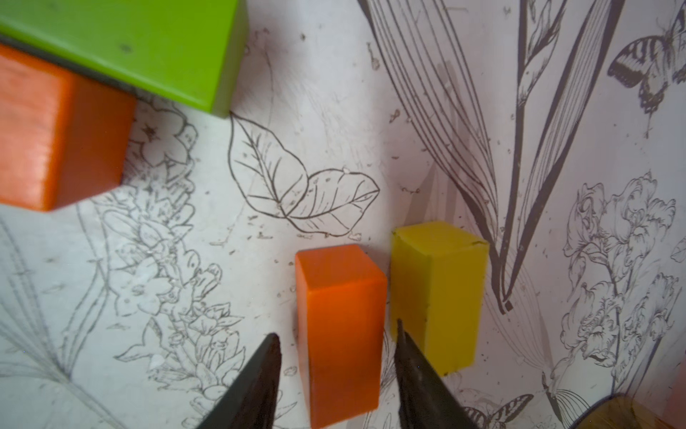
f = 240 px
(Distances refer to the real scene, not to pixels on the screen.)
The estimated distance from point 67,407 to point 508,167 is 0.22 m.
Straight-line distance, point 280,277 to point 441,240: 0.07 m.
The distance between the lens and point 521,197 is 0.14 m.
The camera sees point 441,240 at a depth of 0.10 m.
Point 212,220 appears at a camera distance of 0.09 m.
